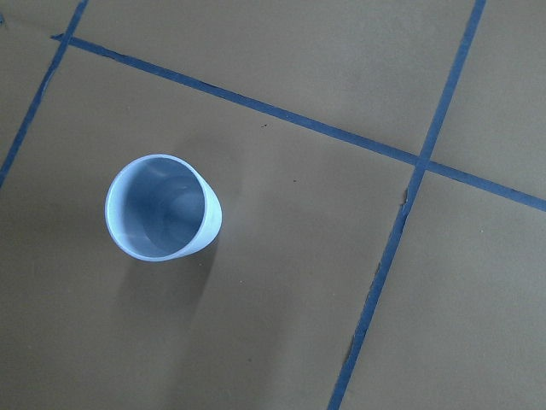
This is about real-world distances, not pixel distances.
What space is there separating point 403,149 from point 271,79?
14.9 centimetres

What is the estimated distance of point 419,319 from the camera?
0.36 meters

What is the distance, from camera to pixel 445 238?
372mm

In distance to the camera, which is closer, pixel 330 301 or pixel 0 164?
pixel 330 301

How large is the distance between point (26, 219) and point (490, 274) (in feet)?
1.51

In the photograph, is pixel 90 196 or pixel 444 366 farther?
pixel 90 196

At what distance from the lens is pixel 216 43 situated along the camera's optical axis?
0.41m

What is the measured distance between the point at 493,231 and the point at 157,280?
1.064 feet

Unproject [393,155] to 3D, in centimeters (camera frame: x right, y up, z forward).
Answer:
(11.7, 4.7, 38.5)

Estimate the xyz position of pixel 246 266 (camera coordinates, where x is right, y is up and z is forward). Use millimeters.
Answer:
(-26, -61, 383)

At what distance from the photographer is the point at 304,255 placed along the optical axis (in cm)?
38.0

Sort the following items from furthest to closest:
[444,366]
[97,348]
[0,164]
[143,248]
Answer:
[0,164] → [97,348] → [444,366] → [143,248]

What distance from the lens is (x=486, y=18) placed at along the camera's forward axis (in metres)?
0.40

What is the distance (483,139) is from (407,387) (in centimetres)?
24.4

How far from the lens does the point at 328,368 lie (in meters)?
0.36

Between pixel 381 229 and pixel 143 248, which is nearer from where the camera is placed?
pixel 143 248

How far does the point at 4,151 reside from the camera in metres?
0.42

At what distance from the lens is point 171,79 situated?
41.3 cm

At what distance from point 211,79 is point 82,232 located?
0.672 feet

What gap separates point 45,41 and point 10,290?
268 millimetres

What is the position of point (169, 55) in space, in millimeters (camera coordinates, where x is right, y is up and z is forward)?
(-111, 156, 417)

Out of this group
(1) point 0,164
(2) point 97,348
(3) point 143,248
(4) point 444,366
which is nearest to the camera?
(3) point 143,248

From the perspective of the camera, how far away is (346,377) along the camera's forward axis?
0.36 meters
